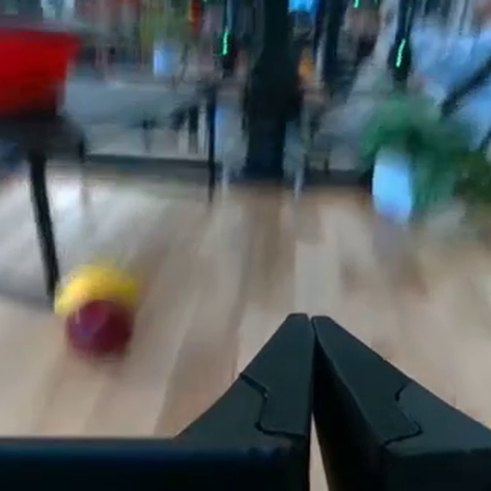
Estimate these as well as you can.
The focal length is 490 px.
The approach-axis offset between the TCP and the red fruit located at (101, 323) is 206 mm.
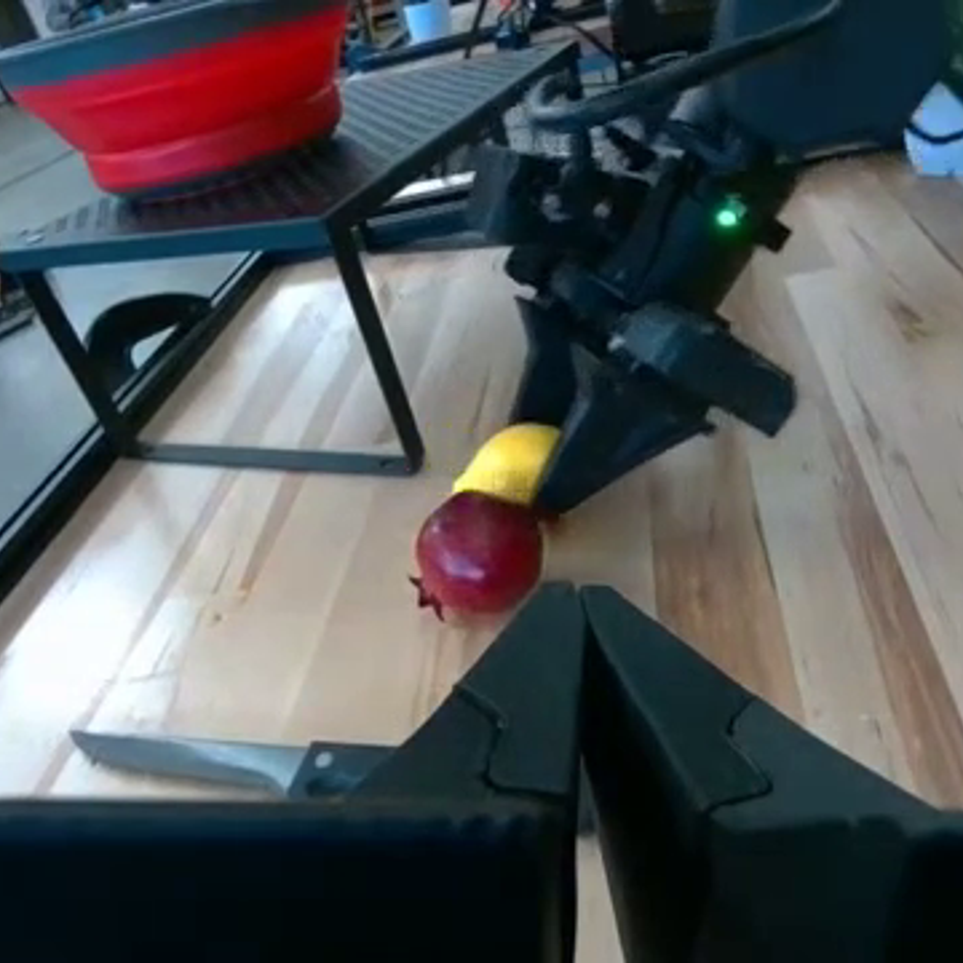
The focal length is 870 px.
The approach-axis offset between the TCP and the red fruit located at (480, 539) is 197 mm.
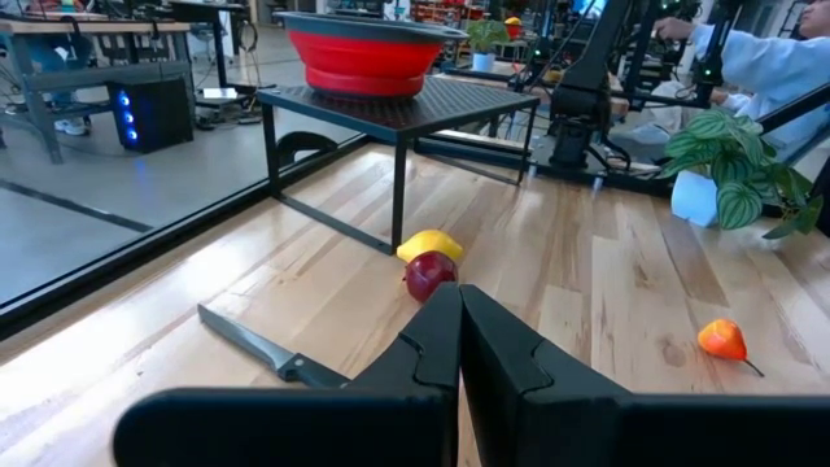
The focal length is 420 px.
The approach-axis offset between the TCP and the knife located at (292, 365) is 147 mm.
